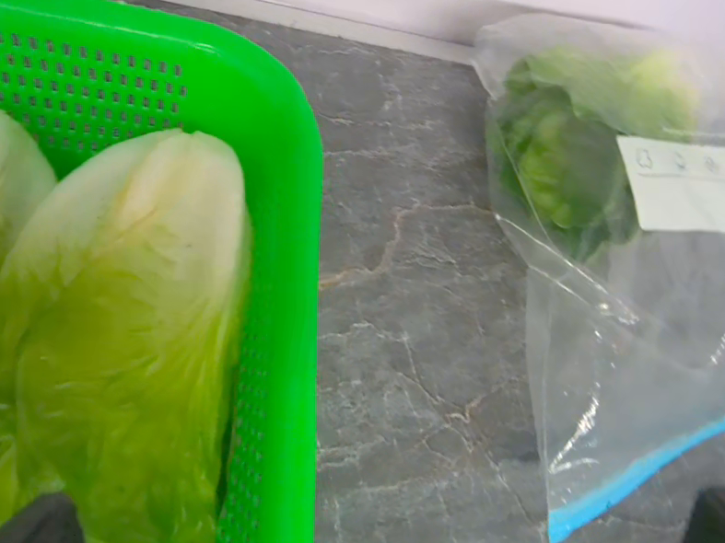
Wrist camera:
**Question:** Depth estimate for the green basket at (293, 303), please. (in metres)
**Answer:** About 0.263 m

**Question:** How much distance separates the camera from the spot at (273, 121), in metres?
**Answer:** About 0.302 m

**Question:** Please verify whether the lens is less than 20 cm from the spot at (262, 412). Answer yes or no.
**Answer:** No

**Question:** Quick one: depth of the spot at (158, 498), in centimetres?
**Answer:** About 22.3 cm

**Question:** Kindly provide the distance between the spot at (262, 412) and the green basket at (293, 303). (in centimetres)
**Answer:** About 4.2 cm

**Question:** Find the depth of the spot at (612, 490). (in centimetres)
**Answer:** About 37.8 cm

